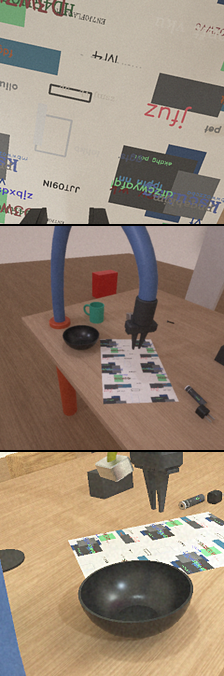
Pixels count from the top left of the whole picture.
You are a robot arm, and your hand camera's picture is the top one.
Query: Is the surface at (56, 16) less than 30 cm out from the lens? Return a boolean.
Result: true
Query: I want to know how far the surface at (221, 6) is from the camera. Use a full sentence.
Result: The camera is separated from the surface at (221, 6) by 12.1 cm.
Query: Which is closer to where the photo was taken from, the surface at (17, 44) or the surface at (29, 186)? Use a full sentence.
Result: Between the surface at (17, 44) and the surface at (29, 186), the one closer to the camera is the surface at (17, 44).
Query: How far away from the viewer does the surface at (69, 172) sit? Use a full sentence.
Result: Seen from the camera, the surface at (69, 172) lies at a depth of 15.1 cm.
